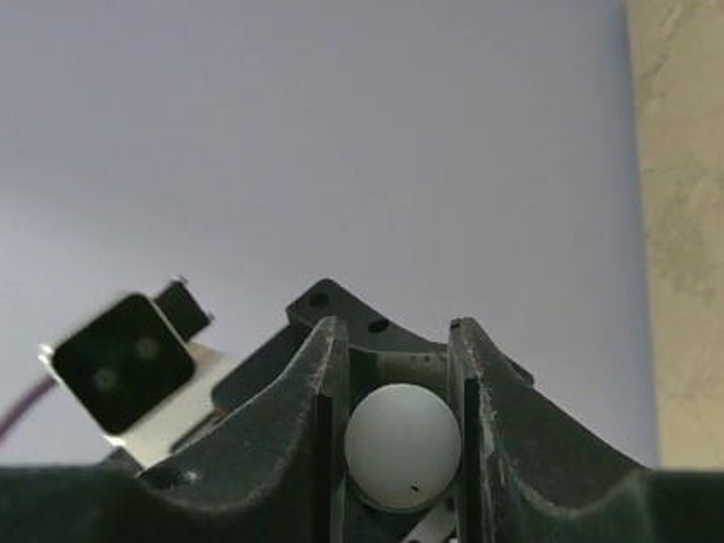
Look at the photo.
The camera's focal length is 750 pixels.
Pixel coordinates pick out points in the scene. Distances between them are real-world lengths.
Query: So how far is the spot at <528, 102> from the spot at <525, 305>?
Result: 0.217 meters
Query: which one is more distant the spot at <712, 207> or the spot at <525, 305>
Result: The spot at <525, 305>
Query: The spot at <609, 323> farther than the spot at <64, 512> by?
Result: 0.736 meters
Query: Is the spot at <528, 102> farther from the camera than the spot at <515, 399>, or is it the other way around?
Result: The spot at <528, 102>
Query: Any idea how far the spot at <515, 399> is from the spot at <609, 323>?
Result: 0.706 meters
